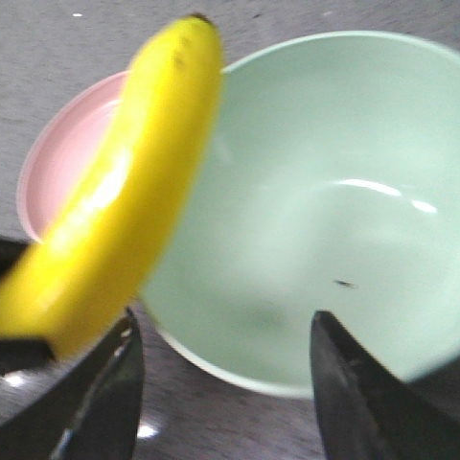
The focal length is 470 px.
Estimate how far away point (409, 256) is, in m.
0.267
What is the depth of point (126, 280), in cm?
17.8
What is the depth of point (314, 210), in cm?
30.9
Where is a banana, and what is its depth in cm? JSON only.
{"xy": [119, 193], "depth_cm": 16.8}
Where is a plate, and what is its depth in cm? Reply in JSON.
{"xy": [61, 163], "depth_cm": 45.4}
